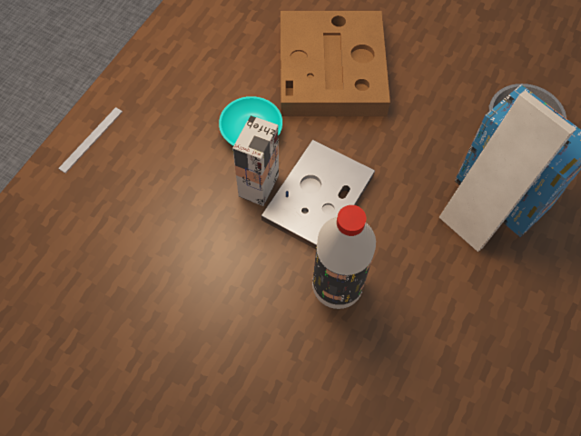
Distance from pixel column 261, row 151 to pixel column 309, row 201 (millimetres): 126
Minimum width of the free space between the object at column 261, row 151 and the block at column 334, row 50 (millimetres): 93
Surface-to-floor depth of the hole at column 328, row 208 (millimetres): 5
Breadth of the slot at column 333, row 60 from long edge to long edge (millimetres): 26
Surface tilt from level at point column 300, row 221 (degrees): 0
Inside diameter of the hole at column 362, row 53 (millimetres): 36
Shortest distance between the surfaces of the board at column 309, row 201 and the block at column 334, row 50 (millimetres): 50
